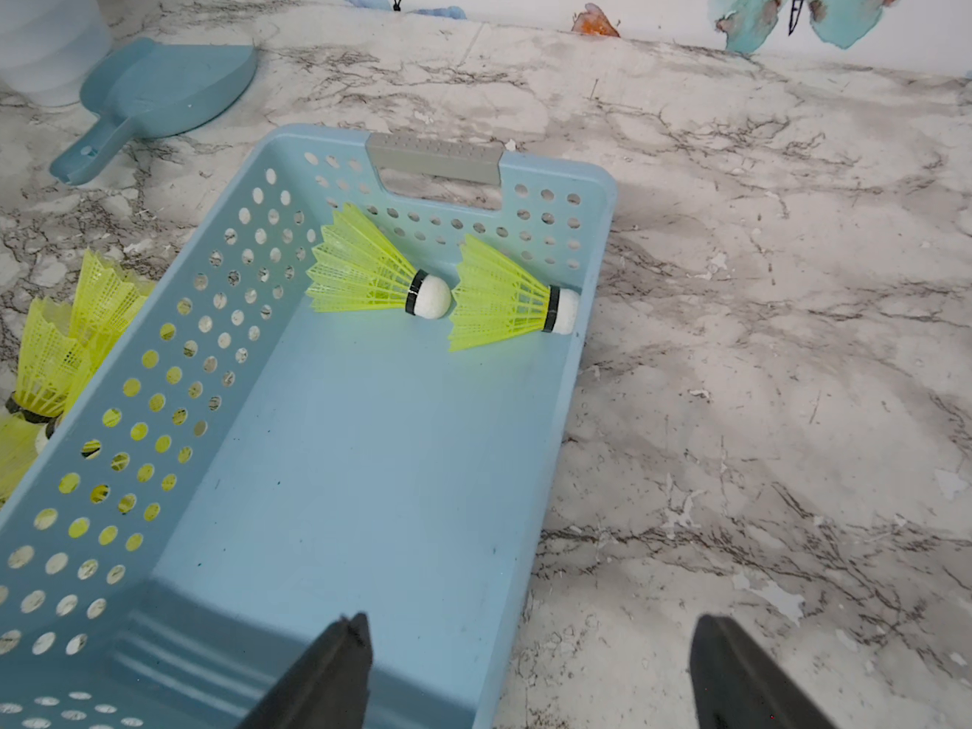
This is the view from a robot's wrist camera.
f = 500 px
How far forward along the approach axis does the storage box located at (x=341, y=480) sit relative to the gripper's fingertips, in inches?
Answer:
6.2 inches from the fingertips.
Does the storage box located at (x=341, y=480) lie left or right of the jaws?
Answer:
My answer: left.
